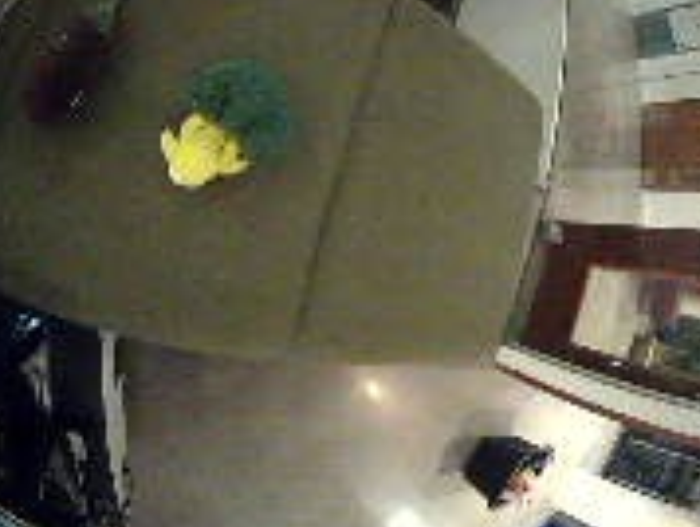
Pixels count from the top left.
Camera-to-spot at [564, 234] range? 144.4 cm.
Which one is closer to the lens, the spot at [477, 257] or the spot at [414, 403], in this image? The spot at [477, 257].
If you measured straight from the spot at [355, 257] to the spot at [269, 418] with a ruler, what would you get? 80.6 cm.
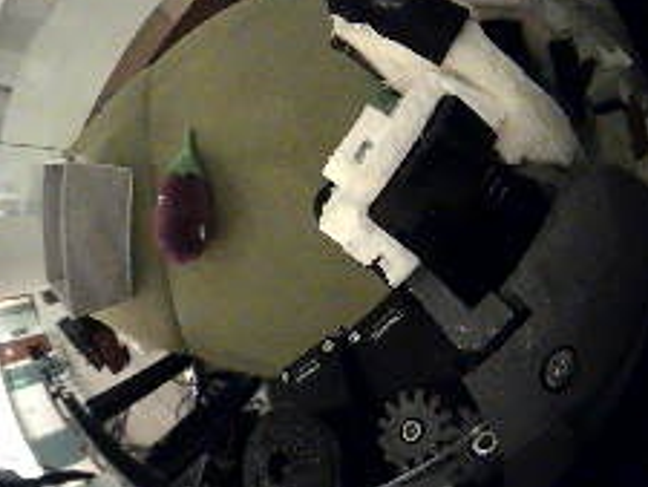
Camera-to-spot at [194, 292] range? 36.4 cm.
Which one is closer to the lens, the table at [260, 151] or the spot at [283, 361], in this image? The table at [260, 151].
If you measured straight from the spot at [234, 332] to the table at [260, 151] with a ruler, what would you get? 31.6 cm.
